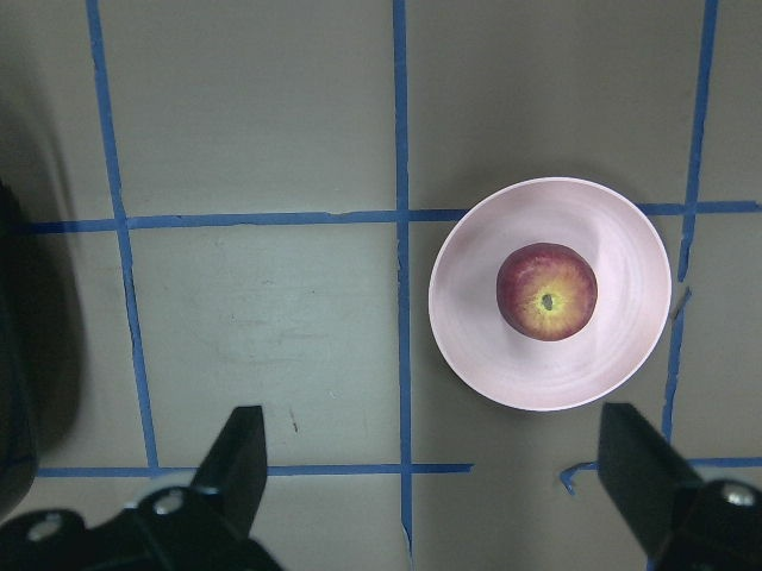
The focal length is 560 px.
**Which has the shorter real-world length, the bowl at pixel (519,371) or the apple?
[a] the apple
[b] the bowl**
a

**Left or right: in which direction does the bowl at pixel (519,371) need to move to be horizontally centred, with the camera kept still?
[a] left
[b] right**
a

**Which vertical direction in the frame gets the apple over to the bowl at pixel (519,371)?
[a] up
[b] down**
b

